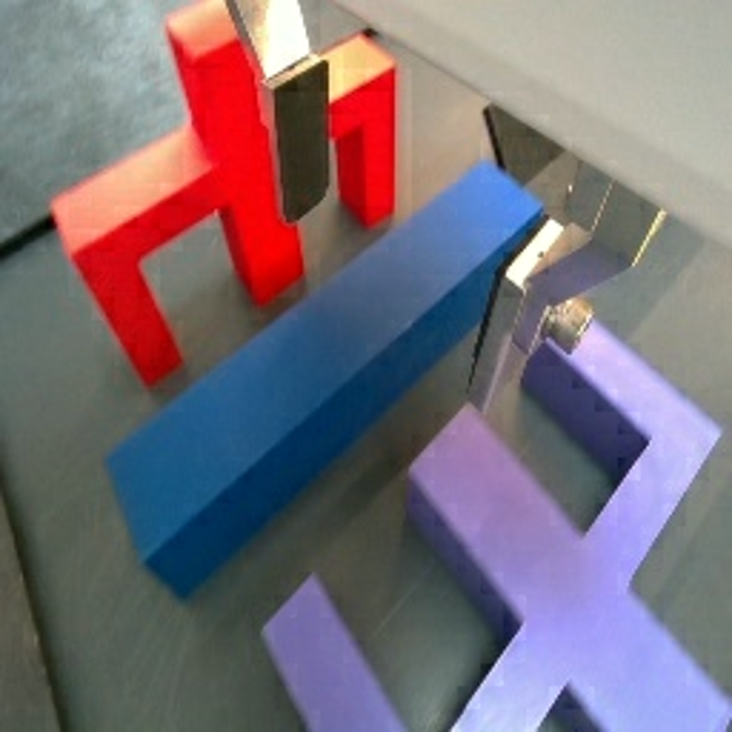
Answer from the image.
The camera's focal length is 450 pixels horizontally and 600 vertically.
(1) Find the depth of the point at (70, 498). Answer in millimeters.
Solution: 195 millimeters
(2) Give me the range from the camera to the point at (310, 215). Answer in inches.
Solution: 10.6 inches
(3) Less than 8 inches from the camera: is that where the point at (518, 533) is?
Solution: Yes
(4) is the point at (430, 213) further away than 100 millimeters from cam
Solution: Yes
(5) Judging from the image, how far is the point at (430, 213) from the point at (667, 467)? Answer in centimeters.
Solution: 12.3 centimeters
